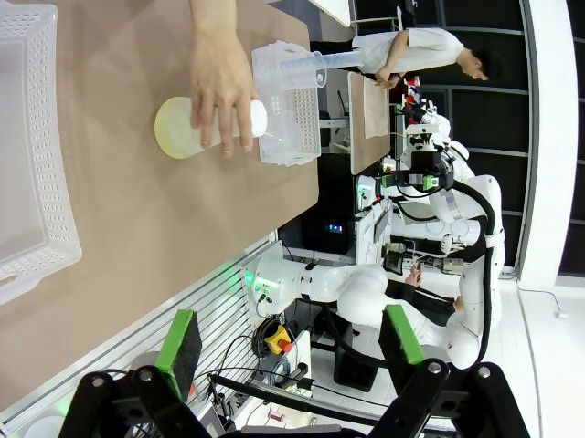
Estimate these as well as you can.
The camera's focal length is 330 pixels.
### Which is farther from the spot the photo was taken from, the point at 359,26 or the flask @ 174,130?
point at 359,26

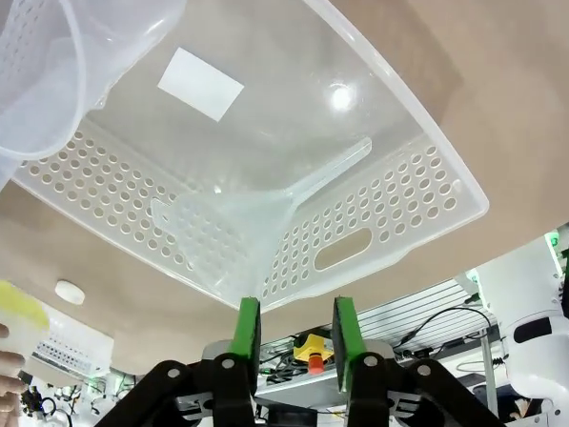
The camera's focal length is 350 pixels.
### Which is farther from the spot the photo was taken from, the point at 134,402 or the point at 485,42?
point at 485,42

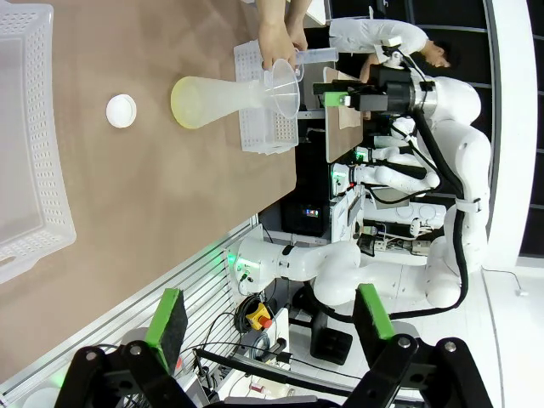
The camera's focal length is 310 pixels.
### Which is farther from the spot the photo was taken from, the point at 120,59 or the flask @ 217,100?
flask @ 217,100

